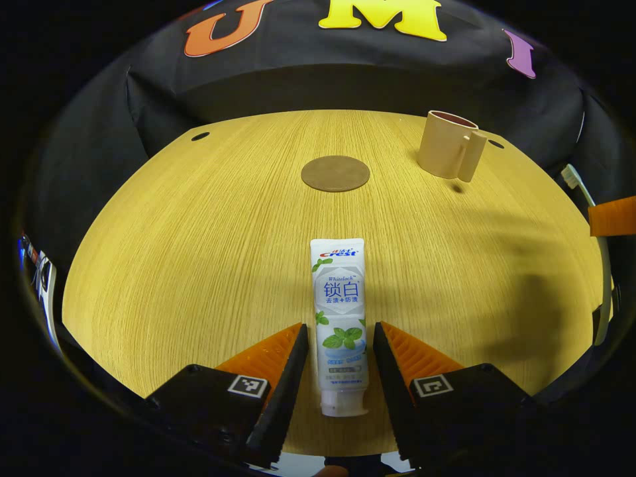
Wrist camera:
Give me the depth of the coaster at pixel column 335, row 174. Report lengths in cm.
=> Approx. 25.8 cm.
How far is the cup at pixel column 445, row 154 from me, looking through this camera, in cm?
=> Approx. 22.3 cm.
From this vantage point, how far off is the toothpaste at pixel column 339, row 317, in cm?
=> Approx. 13.0 cm.
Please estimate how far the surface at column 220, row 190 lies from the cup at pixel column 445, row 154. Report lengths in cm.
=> Approx. 30.5 cm.
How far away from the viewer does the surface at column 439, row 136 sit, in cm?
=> Approx. 21.0 cm.
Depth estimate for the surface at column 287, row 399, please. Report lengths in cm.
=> Approx. 6.9 cm.
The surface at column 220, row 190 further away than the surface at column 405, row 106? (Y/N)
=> N.
